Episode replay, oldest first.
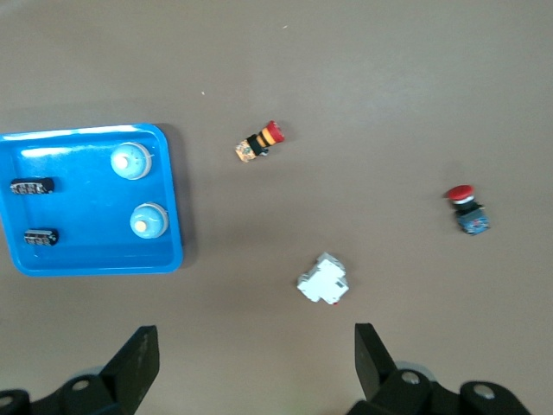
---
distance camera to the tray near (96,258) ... 633mm
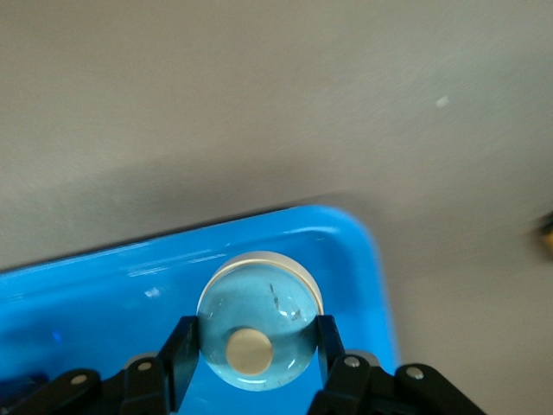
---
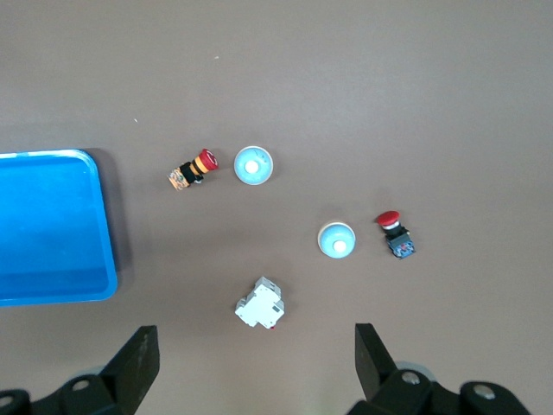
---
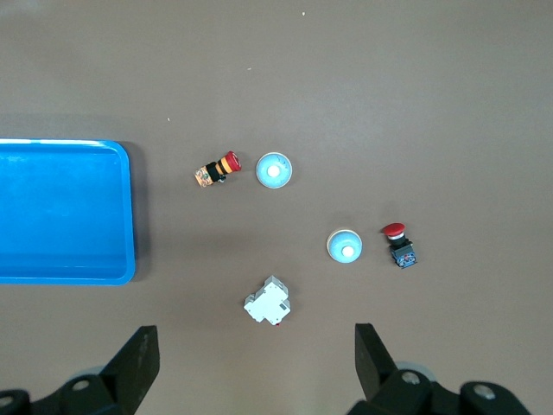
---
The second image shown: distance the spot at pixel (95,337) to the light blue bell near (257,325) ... 161mm
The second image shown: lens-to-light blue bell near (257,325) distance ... 136mm
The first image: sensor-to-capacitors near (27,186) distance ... 580mm
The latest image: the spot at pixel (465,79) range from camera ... 572mm
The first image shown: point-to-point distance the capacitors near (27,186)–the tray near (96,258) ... 172mm
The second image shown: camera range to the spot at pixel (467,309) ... 225mm
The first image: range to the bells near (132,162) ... 548mm
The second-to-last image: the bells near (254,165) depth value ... 525mm
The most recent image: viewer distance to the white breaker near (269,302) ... 612mm
